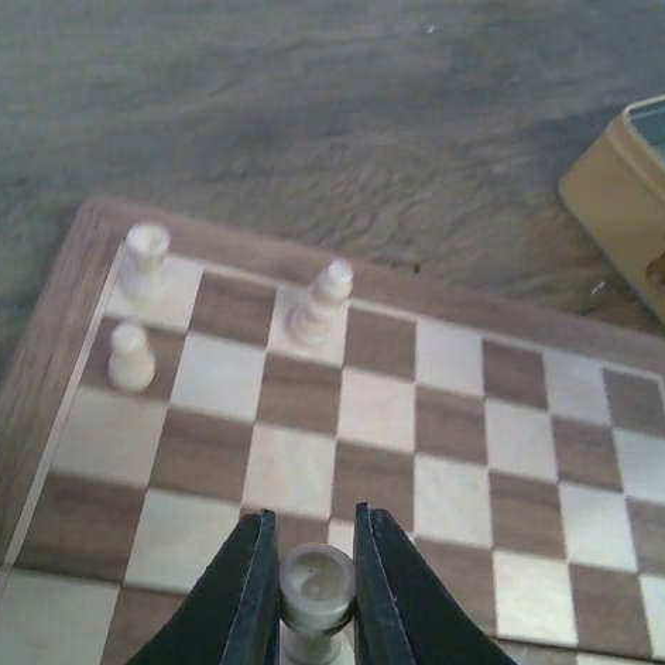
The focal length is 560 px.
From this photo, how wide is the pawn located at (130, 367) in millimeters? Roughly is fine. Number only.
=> 15
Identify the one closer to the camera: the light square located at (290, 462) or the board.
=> light square
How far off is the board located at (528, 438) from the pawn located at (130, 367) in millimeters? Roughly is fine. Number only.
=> 157
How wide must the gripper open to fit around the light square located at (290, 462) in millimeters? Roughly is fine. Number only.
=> 30
